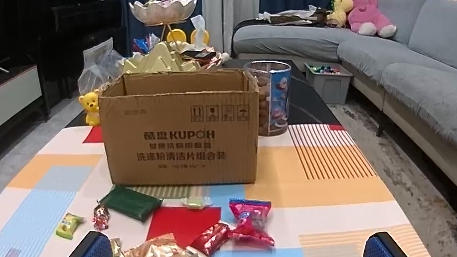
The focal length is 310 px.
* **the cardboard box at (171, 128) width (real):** 22.8 centimeters
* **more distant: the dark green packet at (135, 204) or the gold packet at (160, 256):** the dark green packet
